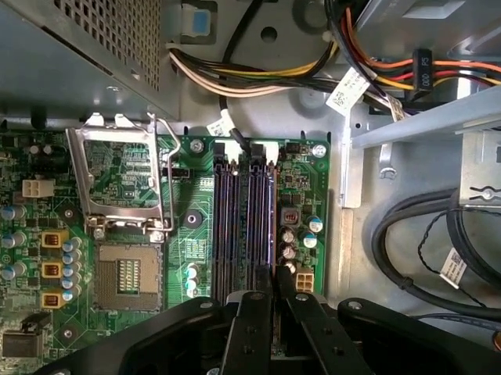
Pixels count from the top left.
[INFO] width of the empty processor socket seen at <126, 273>: 3.9 cm
[INFO] depth to the empty processor socket seen at <126, 273>: 18.8 cm
